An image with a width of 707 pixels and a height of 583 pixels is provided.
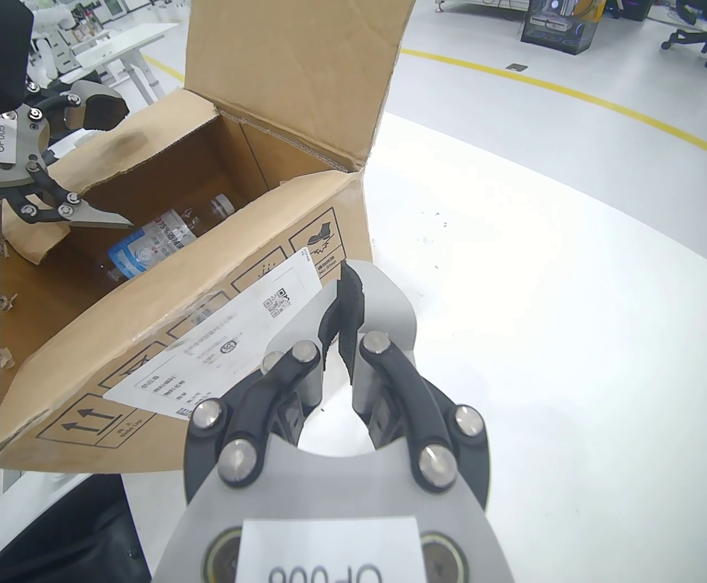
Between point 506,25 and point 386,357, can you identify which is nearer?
point 386,357

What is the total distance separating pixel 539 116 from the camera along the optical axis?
4.610 feet

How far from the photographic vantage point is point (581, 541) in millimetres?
160

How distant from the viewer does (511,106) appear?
1491mm

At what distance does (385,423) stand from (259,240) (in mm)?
116

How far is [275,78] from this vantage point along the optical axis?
190 mm

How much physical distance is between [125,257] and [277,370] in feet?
0.98

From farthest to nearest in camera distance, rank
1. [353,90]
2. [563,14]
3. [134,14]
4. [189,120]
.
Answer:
[134,14] > [563,14] > [189,120] > [353,90]

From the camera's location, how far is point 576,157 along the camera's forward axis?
1.20 m

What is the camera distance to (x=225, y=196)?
0.34 meters

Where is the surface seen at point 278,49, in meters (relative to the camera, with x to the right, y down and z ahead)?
(-0.048, -0.167, 0.181)

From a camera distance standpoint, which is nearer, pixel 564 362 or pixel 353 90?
pixel 353 90

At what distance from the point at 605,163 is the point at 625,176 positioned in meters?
0.11

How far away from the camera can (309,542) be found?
0.153ft

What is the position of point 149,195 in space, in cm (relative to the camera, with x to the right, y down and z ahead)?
(-22.3, -9.9, 29.4)

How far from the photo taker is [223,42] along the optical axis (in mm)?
219

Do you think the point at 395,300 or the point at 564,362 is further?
the point at 564,362

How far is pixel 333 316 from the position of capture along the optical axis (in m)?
0.11

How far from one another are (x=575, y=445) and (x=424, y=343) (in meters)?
0.14

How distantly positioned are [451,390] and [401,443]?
193 mm

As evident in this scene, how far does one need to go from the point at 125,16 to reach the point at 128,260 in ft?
22.85

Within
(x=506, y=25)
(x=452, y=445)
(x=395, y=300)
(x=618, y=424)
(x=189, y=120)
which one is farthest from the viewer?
(x=506, y=25)

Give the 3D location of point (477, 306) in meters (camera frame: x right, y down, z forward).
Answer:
(0.133, 0.025, 0.265)
